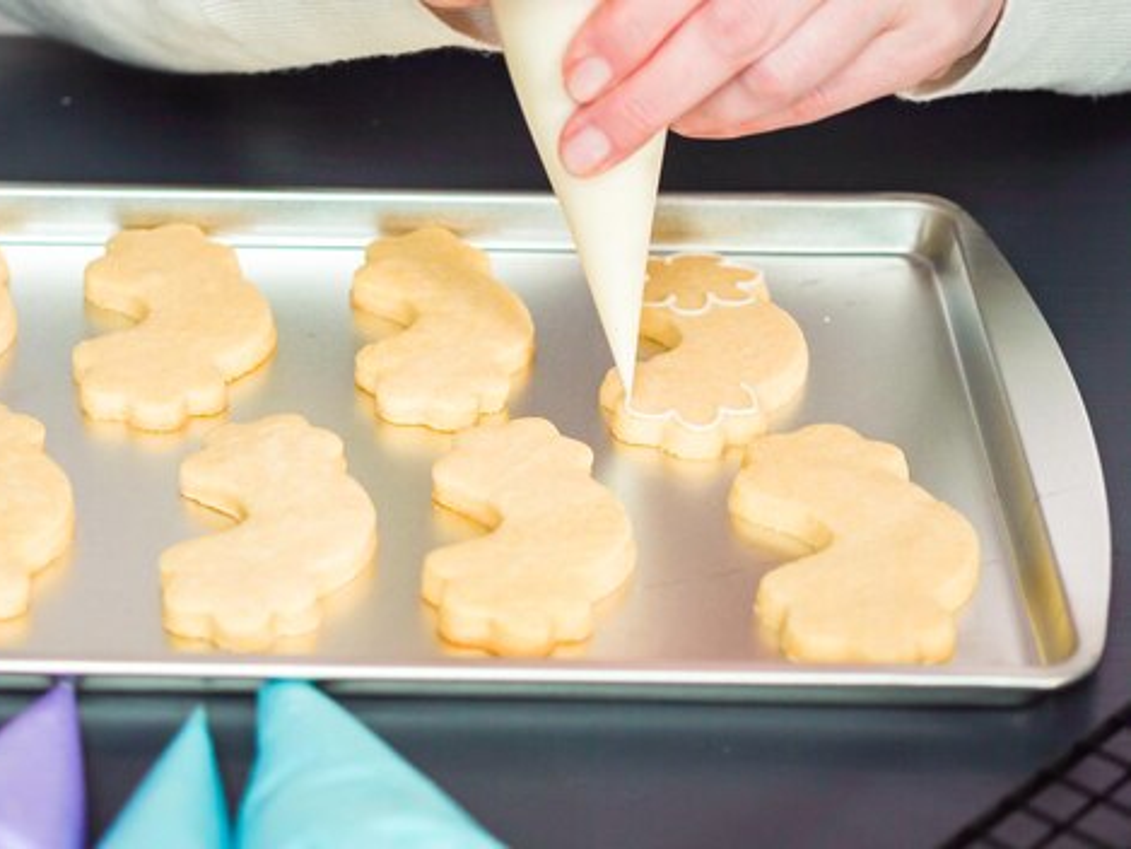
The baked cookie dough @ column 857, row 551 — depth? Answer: 93 cm.
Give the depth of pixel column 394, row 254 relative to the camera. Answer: 107 cm.
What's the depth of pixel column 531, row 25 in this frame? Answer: 93 cm.
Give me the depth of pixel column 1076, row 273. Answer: 109 cm.
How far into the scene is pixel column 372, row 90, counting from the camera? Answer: 120 cm.
